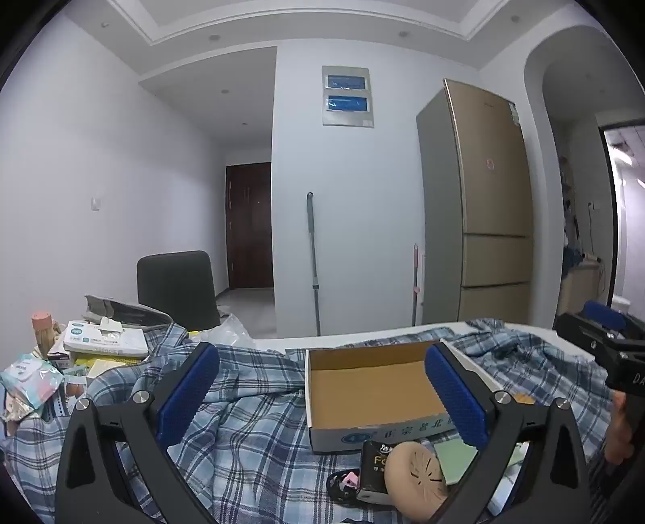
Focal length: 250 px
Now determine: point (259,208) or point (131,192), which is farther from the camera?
point (259,208)

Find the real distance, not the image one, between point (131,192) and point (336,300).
1.85 metres

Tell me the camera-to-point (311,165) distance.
1.39 metres

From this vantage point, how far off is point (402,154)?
1.39 metres

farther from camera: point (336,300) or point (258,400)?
point (336,300)

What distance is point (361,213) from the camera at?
1.44 metres

